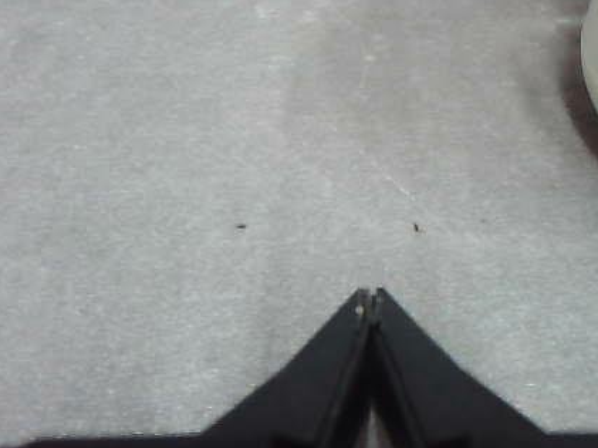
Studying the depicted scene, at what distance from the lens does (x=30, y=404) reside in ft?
0.72

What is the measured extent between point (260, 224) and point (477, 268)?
0.295 ft

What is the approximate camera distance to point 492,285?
0.785 feet

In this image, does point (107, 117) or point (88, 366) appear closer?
point (88, 366)

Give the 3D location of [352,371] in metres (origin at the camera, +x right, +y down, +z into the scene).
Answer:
(0.008, 0.023, 0.100)

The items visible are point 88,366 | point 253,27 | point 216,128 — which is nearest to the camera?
point 88,366

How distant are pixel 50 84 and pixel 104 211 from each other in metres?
0.11

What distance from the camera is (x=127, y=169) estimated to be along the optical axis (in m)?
0.30

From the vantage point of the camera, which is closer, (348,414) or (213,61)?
(348,414)

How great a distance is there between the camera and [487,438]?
5.7 cm

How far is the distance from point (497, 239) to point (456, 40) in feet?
0.53

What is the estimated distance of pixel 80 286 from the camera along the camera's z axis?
0.831 ft

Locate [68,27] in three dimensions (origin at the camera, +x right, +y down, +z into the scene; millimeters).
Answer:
(-137, -118, 398)

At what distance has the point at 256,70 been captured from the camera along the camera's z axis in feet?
1.17

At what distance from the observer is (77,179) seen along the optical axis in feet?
0.98

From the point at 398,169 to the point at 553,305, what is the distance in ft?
0.31

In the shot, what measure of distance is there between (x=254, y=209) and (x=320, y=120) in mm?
69

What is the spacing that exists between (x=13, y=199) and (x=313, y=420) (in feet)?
0.80

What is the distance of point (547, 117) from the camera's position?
1.015 ft

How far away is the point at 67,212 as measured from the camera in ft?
0.93

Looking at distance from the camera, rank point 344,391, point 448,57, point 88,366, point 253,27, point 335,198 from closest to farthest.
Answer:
point 344,391 < point 88,366 < point 335,198 < point 448,57 < point 253,27

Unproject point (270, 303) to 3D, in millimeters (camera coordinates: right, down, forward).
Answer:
(-10, 29, 241)
